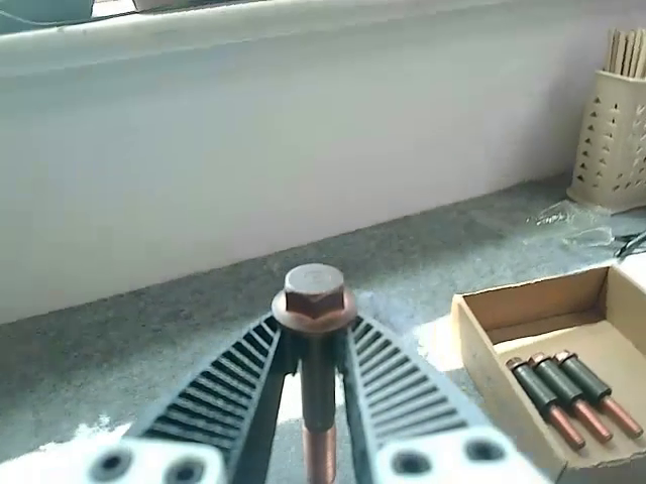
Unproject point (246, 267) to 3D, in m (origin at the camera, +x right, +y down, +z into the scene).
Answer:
(-0.088, 0.030, 0.525)

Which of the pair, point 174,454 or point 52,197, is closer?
point 174,454

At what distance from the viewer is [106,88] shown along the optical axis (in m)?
0.395

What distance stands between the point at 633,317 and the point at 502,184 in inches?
11.25

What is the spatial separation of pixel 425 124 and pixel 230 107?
0.229 m

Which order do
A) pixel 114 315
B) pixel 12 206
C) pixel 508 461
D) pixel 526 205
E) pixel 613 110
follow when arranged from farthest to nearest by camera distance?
pixel 526 205 → pixel 613 110 → pixel 114 315 → pixel 12 206 → pixel 508 461

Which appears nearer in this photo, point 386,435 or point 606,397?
point 386,435

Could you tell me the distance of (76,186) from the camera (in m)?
0.426

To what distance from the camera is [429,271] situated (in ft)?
1.614

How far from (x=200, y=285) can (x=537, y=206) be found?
0.429 m

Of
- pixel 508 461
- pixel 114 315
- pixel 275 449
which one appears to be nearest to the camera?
pixel 508 461

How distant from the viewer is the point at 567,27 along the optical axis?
1.774 feet

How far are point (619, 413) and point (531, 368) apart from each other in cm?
6.3

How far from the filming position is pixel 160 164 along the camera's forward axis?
445mm

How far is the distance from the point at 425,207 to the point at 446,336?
0.756ft

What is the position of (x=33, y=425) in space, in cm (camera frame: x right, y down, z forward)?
(-23.0, 14.6, 36.1)

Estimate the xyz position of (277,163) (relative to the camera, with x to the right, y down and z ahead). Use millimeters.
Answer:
(-50, -84, 489)

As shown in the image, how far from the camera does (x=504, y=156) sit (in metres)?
0.605

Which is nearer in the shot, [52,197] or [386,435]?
[386,435]

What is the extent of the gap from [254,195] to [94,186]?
0.512 ft

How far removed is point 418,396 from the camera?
89mm

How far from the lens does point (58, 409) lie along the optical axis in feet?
1.224

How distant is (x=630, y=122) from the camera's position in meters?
0.505
